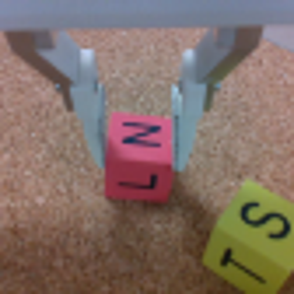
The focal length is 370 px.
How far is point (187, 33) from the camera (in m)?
0.332
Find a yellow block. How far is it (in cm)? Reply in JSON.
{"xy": [250, 246], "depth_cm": 15.3}
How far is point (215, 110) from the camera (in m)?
0.263
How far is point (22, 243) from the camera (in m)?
0.181
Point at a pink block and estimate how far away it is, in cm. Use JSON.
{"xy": [138, 152], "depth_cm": 18.3}
